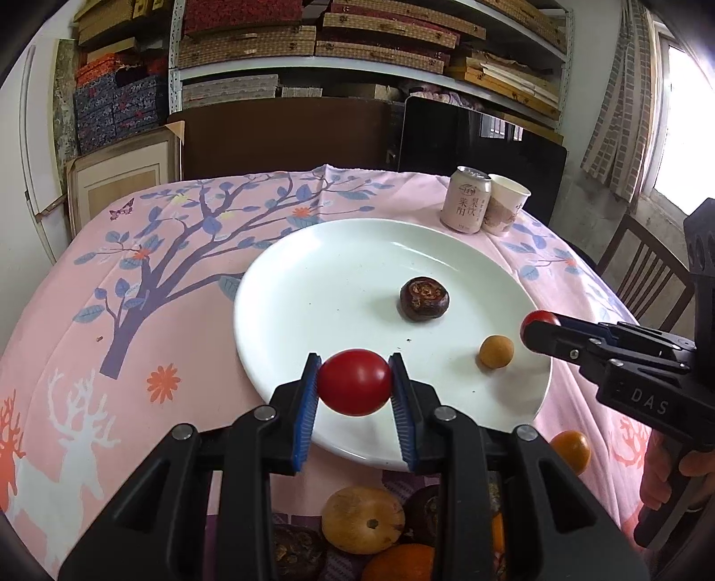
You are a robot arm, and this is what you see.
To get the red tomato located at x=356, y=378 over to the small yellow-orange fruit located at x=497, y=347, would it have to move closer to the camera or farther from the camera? farther
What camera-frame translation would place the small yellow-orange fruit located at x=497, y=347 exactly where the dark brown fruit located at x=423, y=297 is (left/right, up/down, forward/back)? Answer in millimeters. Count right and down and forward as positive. [-51, -38, 36]
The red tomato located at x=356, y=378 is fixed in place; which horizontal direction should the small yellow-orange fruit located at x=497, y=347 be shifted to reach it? left
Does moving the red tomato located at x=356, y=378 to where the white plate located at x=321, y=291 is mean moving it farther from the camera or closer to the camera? farther
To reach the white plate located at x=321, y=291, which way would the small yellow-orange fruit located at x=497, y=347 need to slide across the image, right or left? left
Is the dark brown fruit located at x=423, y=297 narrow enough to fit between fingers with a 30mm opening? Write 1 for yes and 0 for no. 0
